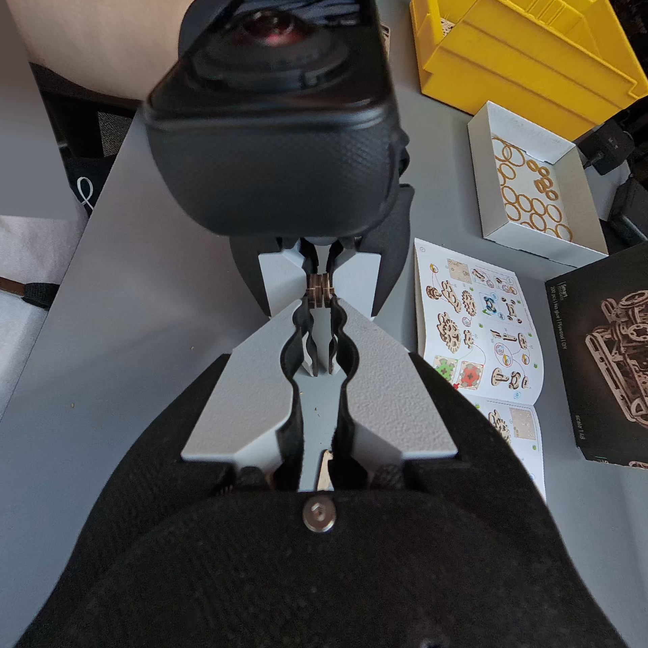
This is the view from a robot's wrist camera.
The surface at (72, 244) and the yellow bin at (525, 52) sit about 50.3 centimetres from each other.
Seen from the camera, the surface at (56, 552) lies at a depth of 13.9 centimetres.
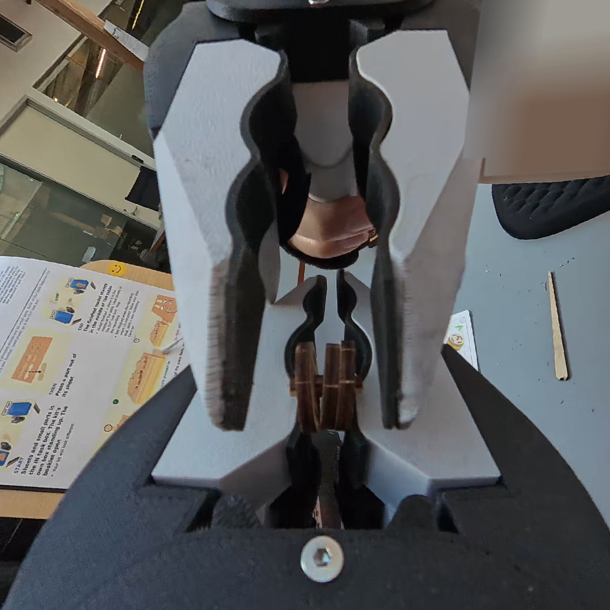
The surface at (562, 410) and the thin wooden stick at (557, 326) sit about 7.3 centimetres from each other.
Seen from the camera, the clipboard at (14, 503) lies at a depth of 41.1 centimetres.
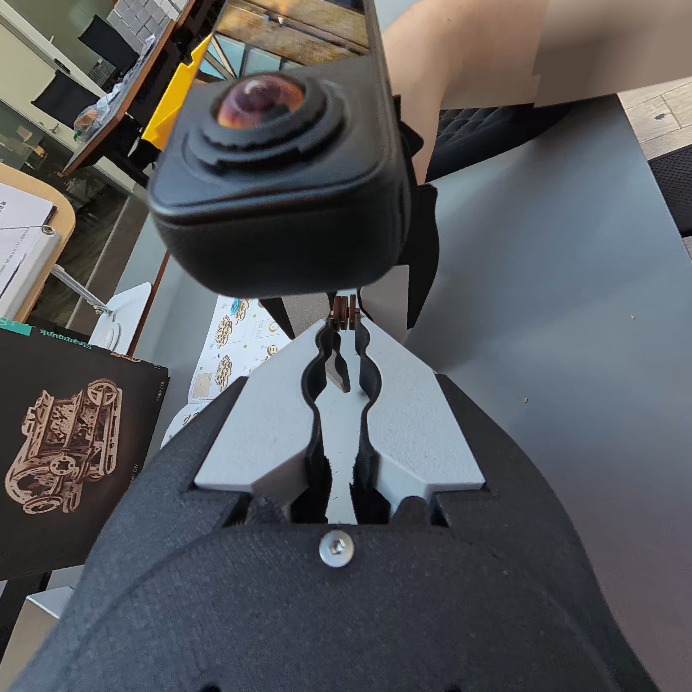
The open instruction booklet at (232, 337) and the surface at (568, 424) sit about 30.4 centimetres from each other.
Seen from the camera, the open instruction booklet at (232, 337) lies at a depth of 32.6 centimetres.
